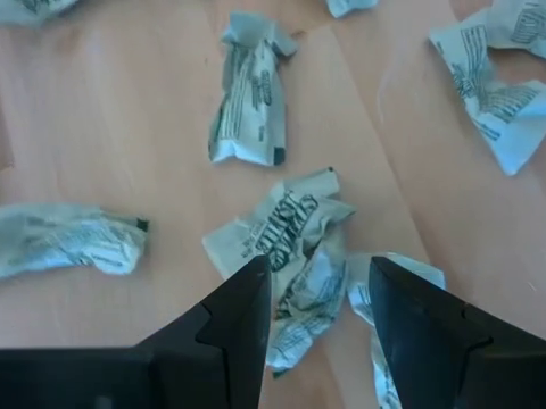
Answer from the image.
1. What distance separates the tabletop @ <125, 135> from the spot at pixel <168, 108>?
a: 2 cm
b: 3 cm
a
2. Work out how far the tabletop @ <125, 135> is from the camera's viewpoint.
a: 14 cm
b: 7 cm
a
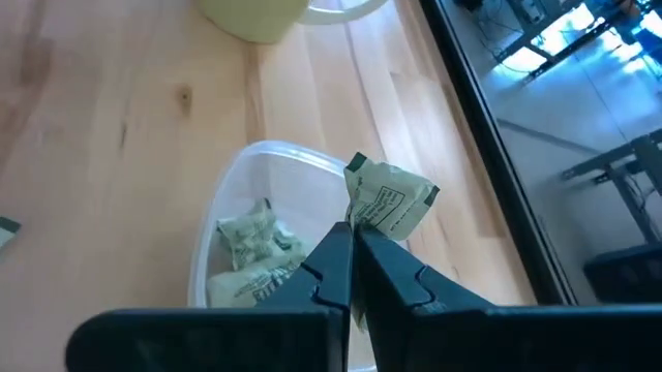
3. What distance separates the spot at pixel <316, 66> from the spot at pixel <443, 174>?
a: 7 cm
b: 14 cm
b
4. Work out how far the spot at pixel <328, 105> is from the camera's viewpoint.
a: 6 cm
b: 12 cm
c: 3 cm
d: 25 cm
d
